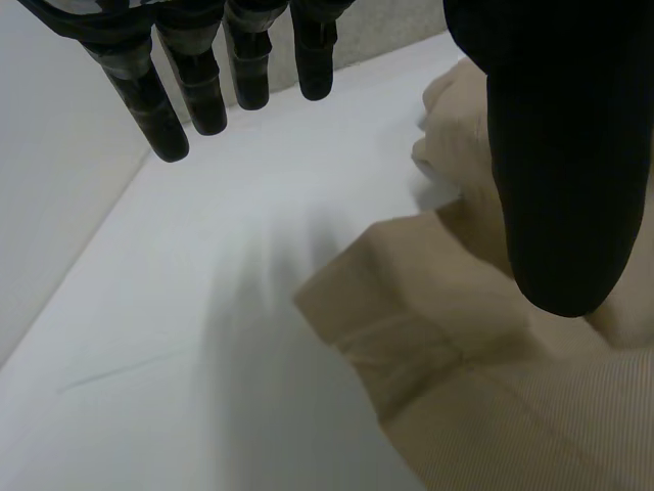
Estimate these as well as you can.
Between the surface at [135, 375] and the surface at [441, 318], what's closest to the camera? The surface at [441, 318] is nearer.
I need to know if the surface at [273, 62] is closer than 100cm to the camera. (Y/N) Y
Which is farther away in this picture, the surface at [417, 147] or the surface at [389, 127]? That would be the surface at [389, 127].
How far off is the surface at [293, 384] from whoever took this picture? Looks like 18.5cm.
